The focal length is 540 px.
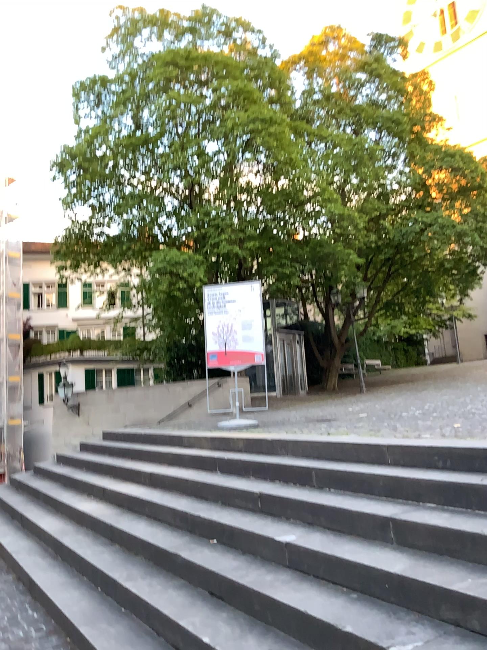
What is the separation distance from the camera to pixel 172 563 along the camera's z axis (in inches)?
142

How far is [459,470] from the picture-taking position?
325 centimetres

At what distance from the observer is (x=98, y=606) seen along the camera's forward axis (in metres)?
3.50

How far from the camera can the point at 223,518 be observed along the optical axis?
379 centimetres

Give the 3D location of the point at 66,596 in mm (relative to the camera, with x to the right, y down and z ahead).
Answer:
(-1221, 1926, 3729)

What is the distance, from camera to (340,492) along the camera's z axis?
348cm

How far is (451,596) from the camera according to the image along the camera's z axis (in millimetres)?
2199

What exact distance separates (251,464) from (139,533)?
1.09 m

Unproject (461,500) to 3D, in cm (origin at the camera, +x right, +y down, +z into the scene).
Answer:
(117, 97, 287)

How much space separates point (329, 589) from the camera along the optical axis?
104 inches

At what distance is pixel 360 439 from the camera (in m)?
4.15

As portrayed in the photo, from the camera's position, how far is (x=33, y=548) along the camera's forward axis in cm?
480

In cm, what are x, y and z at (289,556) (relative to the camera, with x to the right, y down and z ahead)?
(26, 135, 306)

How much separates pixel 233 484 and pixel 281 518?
81cm
